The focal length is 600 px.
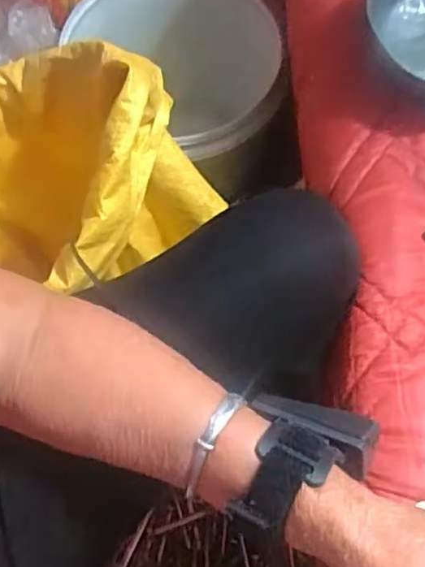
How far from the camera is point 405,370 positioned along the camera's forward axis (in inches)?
15.20

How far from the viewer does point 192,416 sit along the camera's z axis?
1.002 feet

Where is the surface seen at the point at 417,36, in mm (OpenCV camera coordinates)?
(168, -202, 484)

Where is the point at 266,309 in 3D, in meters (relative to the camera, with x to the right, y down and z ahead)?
(0.036, 0.017, 0.406)

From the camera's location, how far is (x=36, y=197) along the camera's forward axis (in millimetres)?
659

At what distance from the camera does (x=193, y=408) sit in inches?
12.12

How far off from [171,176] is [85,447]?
282 mm

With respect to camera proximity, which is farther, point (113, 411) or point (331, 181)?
point (331, 181)

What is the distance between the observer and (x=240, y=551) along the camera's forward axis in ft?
2.278

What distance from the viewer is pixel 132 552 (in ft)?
2.337

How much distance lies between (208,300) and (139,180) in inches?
5.92

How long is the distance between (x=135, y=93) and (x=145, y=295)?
0.506ft

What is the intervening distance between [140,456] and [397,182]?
26.6cm

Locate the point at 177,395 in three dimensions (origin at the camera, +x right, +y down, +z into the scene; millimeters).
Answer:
(-18, 57, 311)

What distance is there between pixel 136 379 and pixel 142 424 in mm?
23

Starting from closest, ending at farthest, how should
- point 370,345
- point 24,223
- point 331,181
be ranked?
point 370,345 → point 331,181 → point 24,223

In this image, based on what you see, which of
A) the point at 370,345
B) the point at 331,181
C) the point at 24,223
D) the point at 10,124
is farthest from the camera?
the point at 24,223

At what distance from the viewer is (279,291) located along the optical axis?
0.402m

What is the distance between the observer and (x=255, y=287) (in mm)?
403

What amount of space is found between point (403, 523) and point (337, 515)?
0.097ft

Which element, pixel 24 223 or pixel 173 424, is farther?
pixel 24 223

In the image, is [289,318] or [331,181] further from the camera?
[331,181]

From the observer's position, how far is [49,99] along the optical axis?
22.62 inches
